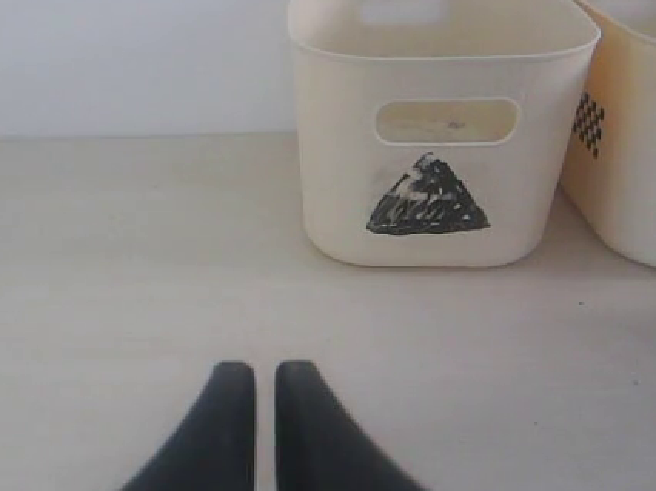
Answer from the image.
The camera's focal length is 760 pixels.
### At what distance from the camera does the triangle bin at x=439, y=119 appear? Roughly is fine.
482mm

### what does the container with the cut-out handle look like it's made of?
smooth plastic

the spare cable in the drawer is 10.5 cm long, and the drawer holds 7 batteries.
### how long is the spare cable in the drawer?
the spare cable is 10.5 cm long.

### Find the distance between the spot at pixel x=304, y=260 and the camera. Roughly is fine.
504mm

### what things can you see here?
two cream bins with black markings on them, and the dark tips of a gripper at the bottom.

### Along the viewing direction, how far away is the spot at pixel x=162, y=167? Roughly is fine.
630mm

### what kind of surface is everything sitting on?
it's a pale, flat surface that looks like a light wood tabletop.

